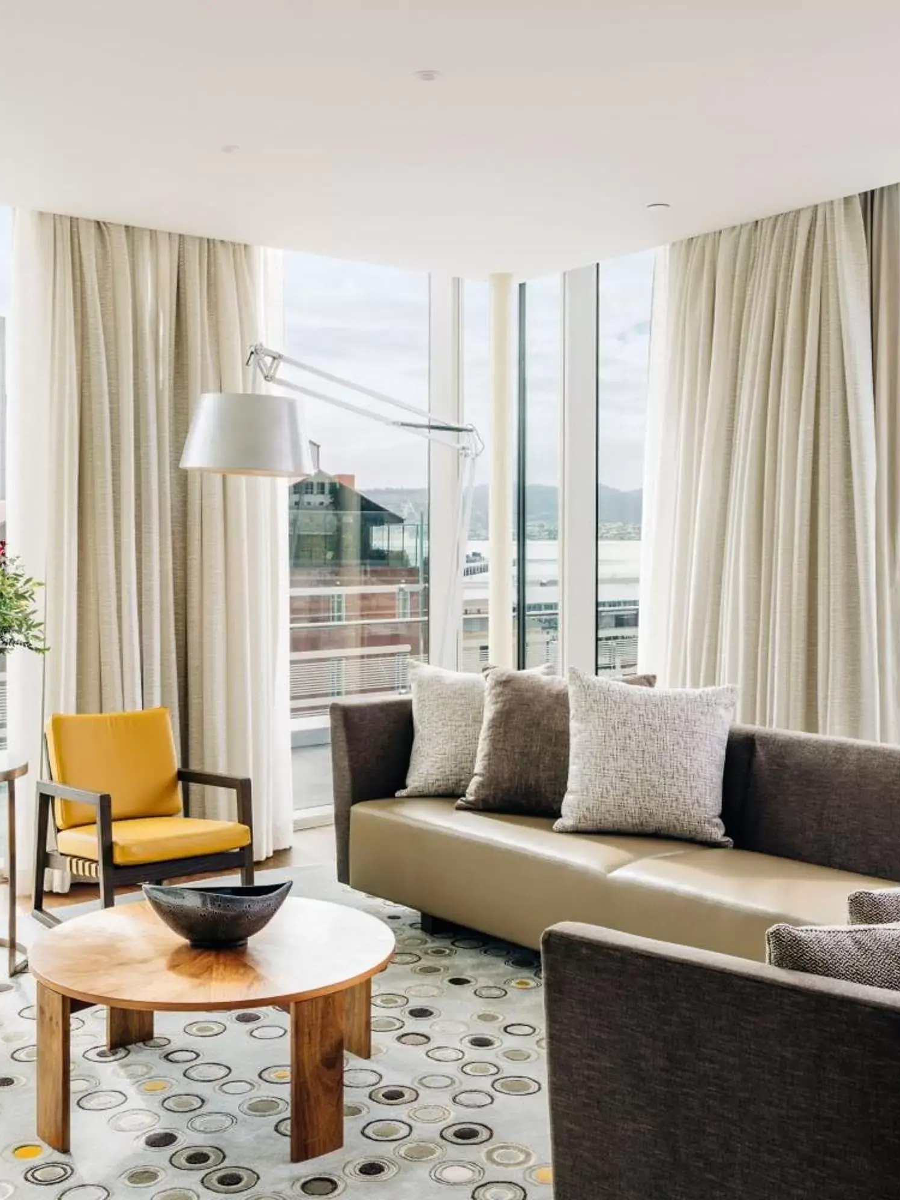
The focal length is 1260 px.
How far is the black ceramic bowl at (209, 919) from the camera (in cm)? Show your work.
Endpoints: (144, 892), (291, 888)
True size ≈ 33.9 cm
Apparent size = √((291 - 144)² + (892 - 888)²) = 147 px
Distance from the camera = focal length · true size / apparent size = 1260 · 33.9 / 147 = 290.6 cm
